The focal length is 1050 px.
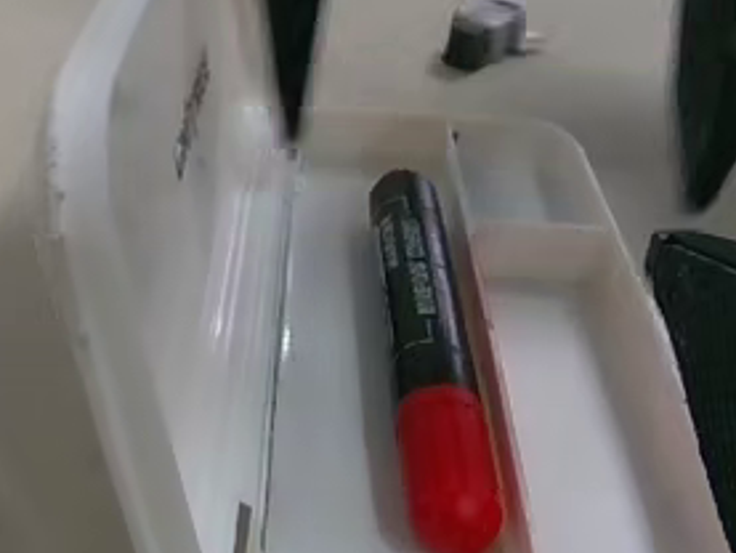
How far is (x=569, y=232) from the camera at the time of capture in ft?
0.926

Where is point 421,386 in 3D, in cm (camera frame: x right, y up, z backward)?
(1.1, -2.3, -23.0)

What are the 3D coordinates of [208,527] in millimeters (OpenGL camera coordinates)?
(-23, -36, -154)

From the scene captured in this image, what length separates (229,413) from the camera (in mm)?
214

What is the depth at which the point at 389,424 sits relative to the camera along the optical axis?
23.8 centimetres

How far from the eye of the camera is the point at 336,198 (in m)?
0.309

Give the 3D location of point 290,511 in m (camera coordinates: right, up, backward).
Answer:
(-0.016, -0.047, -0.214)

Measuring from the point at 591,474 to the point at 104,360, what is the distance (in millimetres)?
134

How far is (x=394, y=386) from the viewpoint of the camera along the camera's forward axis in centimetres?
23.7

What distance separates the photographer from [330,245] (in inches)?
11.36

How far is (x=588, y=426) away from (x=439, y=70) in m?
0.198

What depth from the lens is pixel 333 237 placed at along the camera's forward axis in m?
0.291

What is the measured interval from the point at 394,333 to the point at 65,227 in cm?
13.4

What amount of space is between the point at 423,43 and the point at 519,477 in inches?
9.86

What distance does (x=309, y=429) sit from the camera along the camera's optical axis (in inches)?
9.18

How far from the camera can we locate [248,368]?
23.0 cm

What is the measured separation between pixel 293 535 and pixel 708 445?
12.6 centimetres
